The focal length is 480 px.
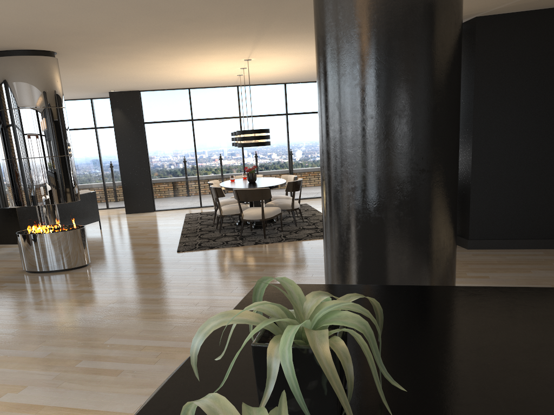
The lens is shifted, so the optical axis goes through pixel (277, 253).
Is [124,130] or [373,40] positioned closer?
[373,40]

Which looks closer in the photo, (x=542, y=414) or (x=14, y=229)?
(x=542, y=414)

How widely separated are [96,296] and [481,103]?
16.2ft

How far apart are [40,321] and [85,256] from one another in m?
2.04

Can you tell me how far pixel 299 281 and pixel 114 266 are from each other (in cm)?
269

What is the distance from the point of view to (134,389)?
10.3 ft

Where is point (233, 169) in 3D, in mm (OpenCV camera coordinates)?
(-1025, -1987, 11384)

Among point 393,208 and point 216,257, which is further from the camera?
point 216,257

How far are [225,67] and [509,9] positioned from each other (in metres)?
4.51

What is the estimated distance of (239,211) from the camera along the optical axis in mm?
7511

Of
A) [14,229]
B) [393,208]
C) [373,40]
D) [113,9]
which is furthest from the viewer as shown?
[14,229]

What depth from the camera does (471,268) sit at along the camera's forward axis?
5.28 m

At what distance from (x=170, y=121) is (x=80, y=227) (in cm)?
515

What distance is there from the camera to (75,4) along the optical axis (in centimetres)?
401

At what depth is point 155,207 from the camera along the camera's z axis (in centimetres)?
1135

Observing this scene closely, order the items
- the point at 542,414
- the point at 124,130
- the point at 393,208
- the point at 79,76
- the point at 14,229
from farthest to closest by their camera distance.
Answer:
the point at 124,130 → the point at 79,76 → the point at 14,229 → the point at 393,208 → the point at 542,414

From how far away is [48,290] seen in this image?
550 cm

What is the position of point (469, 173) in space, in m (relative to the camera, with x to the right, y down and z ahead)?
(2.38, -0.98, 5.89)

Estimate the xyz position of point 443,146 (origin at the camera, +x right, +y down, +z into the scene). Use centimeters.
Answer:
(87, -56, 249)

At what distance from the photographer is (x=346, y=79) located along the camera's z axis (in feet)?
7.56

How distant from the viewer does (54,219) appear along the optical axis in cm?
631

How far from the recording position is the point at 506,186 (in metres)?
5.81

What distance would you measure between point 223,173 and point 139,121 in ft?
7.24
